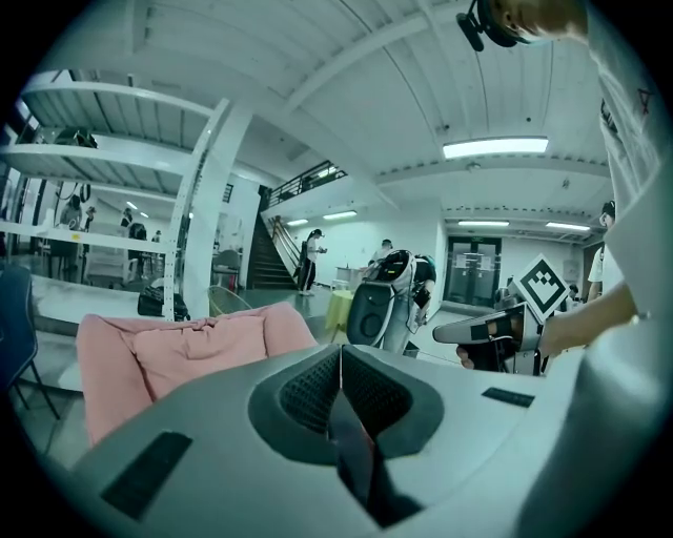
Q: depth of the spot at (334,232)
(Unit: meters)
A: 4.818 m.
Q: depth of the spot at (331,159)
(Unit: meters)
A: 2.118 m.
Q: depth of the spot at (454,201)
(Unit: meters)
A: 3.065 m.
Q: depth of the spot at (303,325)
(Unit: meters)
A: 0.560 m.
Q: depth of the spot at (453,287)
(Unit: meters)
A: 4.738 m.
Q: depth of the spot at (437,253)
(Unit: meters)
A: 3.333 m.
